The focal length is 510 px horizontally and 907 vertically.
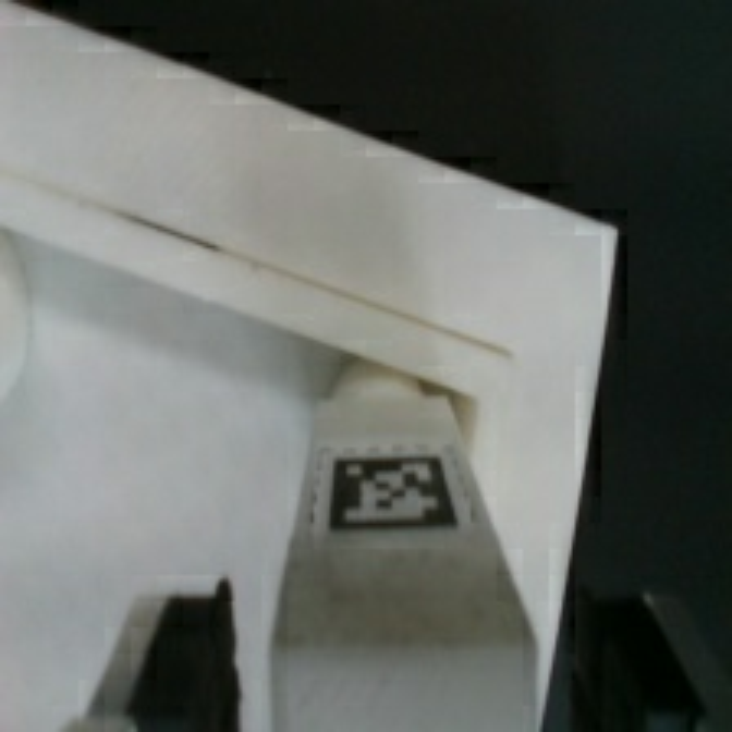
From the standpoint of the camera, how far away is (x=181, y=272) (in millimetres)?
116

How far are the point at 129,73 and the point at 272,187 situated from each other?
3.3 centimetres

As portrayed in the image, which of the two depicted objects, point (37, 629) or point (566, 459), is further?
point (37, 629)

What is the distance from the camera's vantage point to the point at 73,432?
145 mm

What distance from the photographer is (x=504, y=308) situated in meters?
0.119

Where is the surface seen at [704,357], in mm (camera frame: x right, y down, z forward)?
(97, 0, 151)

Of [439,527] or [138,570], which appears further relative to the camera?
[138,570]

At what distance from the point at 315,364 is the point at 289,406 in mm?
10

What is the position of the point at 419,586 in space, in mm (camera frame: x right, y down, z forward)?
(6, 16, 64)

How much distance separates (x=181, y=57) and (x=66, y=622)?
0.319 feet

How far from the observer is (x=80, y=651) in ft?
0.499

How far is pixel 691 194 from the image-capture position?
147 millimetres

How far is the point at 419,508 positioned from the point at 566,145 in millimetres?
93

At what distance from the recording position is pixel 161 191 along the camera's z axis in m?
0.115

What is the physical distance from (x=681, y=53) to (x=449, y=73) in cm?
6.4

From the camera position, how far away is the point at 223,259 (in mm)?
117

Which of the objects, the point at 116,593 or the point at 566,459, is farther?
the point at 116,593

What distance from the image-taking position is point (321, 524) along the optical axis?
0.074 m

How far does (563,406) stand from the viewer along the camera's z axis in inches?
4.79

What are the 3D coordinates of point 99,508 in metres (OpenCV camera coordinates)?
(-0.077, 0.024, 0.148)

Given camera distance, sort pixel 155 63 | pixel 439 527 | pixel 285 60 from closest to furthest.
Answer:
pixel 439 527 → pixel 155 63 → pixel 285 60

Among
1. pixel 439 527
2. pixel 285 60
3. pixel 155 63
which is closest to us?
pixel 439 527
